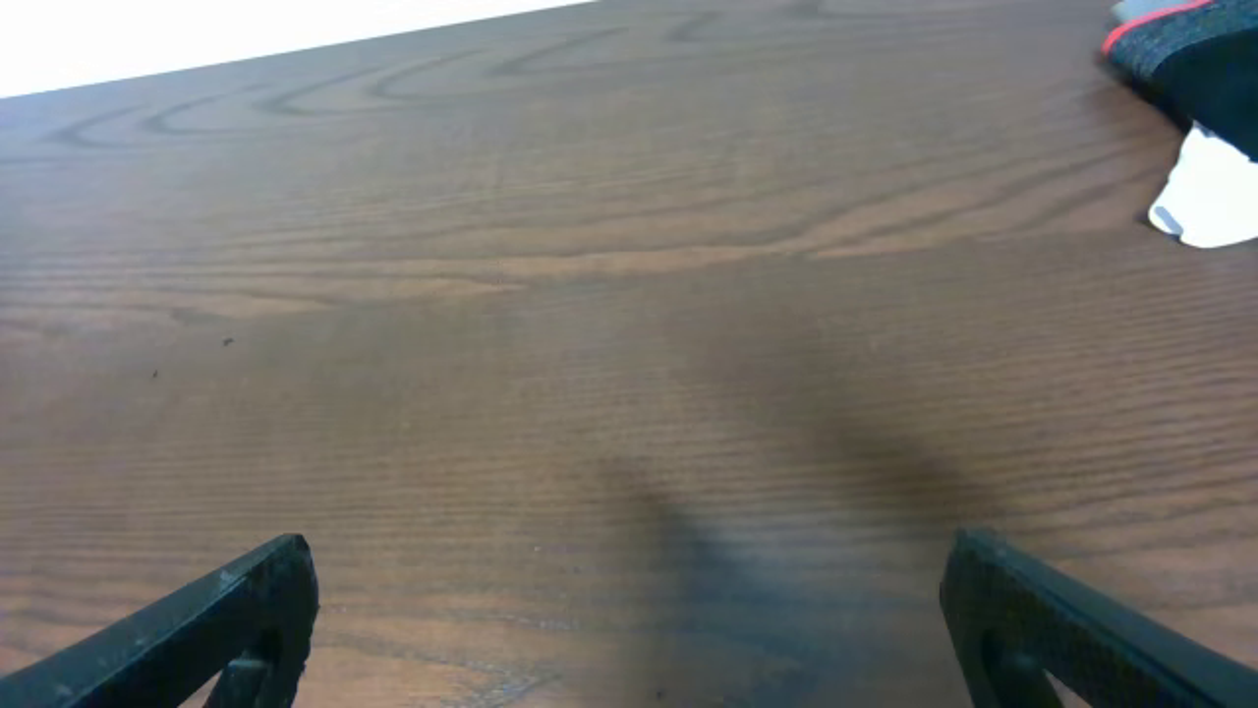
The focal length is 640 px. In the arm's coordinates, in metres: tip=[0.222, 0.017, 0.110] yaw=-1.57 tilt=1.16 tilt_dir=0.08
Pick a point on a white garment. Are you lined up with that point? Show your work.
White garment: at (1203, 209)
Where the gripper would land if lowered vertically: below the image
Error right in the image ≈ 0.234 m
Error up in the image ≈ 0.195 m
Image right, in the arm's axes = (cos(yaw), sin(yaw)) = (cos(-1.57), sin(-1.57)) = (0.001, -1.000)
Image up, in the arm's axes = (-sin(yaw), cos(yaw)) = (1.000, 0.001)
Move = error right · image right + error up · image up = 0.234 · (0.001, -1.000) + 0.195 · (1.000, 0.001) = (0.195, -0.234) m
Goal = tip + move = (0.222, 0.017) + (0.195, -0.234) = (0.417, -0.217) m
Length of the move = √(0.195² + (-0.234)²) = 0.305 m
Lined up (within 0.02 m)? 0.305 ≥ 0.02, so no
